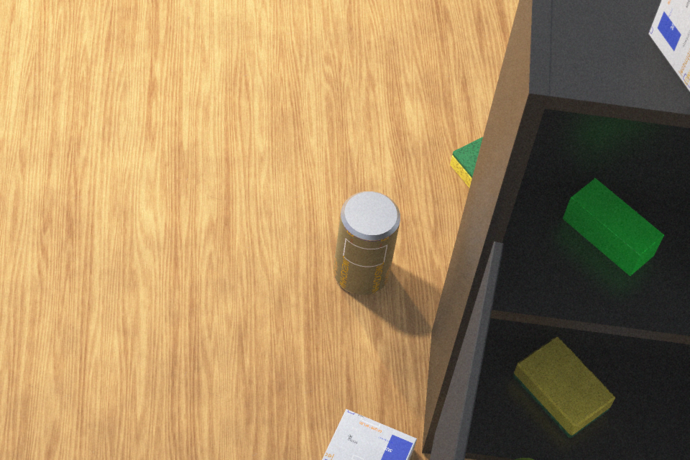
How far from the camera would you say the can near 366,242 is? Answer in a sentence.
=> It's roughly 1.45 m from the lens.
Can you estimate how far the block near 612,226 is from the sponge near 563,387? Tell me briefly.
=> About 0.30 m apart.
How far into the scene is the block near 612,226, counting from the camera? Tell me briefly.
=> Estimated at 1.20 m.
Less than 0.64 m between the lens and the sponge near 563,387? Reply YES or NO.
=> NO
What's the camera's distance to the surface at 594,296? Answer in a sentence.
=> It's about 1.20 m away.
